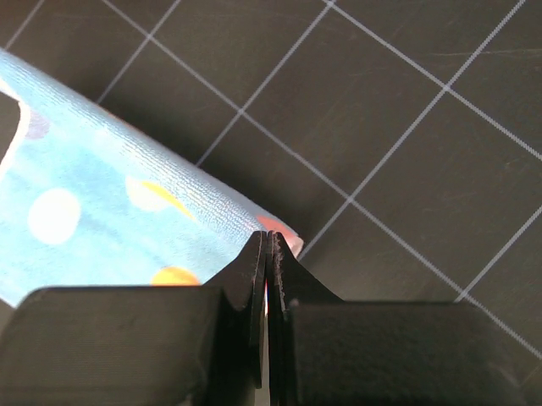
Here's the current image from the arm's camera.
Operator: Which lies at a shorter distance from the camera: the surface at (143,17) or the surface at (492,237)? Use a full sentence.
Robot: Checking the surface at (143,17) against the surface at (492,237), the one with less depth is the surface at (492,237).
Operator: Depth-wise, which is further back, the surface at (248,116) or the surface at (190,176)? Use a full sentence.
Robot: Given the surface at (248,116) and the surface at (190,176), the farther one from the lens is the surface at (248,116).
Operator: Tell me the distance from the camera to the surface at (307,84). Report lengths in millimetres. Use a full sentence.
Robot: The camera is separated from the surface at (307,84) by 256 mm.
